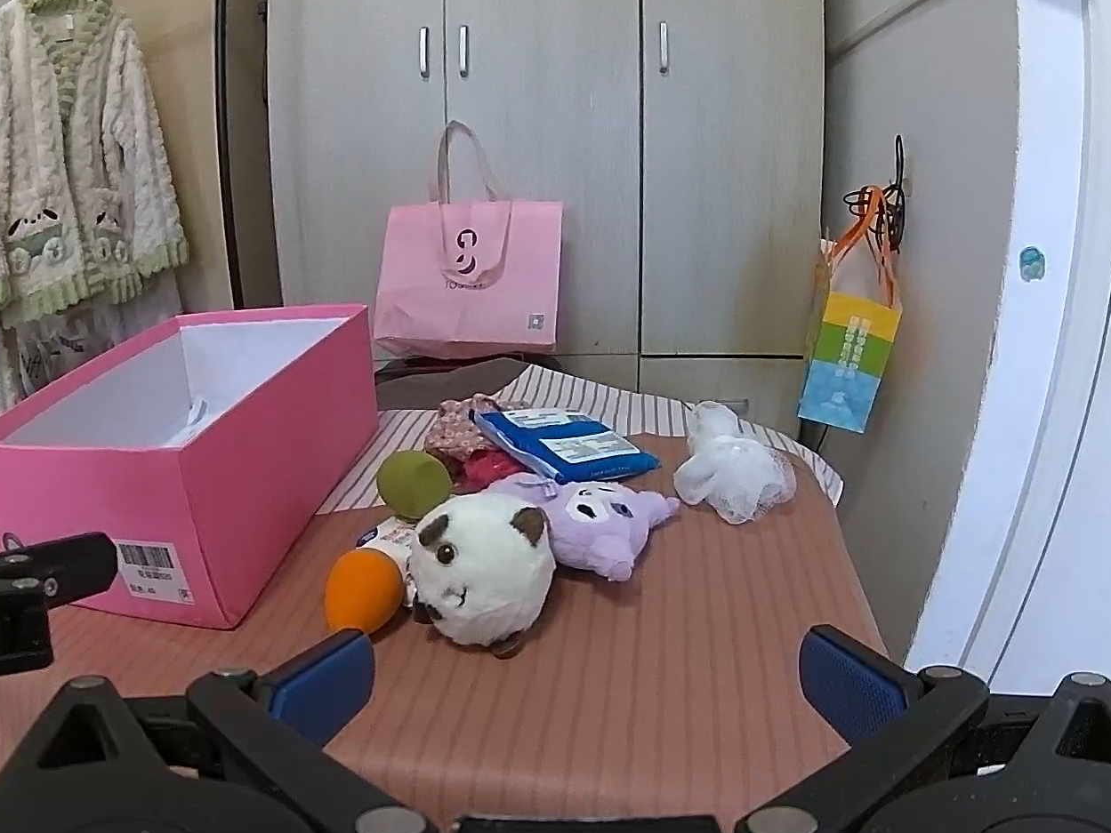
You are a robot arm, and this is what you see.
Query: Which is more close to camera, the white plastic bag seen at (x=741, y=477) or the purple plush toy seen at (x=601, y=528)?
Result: The purple plush toy.
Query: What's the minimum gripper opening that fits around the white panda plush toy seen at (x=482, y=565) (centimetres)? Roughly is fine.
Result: Approx. 7 centimeters.
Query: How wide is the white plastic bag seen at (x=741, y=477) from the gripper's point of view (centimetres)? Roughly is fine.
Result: Approx. 7 centimeters.
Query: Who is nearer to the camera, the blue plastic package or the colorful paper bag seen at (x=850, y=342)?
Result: The blue plastic package.
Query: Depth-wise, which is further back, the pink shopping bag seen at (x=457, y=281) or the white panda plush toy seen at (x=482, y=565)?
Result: The pink shopping bag.
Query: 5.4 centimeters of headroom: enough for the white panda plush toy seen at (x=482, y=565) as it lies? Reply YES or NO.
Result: NO.
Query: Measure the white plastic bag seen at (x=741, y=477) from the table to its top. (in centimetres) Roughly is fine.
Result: Approx. 6 centimeters.
